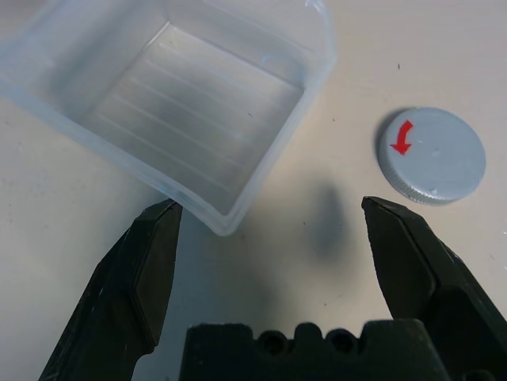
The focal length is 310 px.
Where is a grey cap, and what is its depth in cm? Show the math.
Position in the image: (432, 154)
Edge pixels: (376, 156), (485, 156)
Apparent span = 485 - 376 = 109 px
Real span ≈ 4.1 cm
Depth = focal length * real span / apparent span = 310 * 4.1 / 109 = 11.7 cm
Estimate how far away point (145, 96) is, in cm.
13.3
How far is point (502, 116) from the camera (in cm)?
13.5
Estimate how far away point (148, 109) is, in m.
0.131
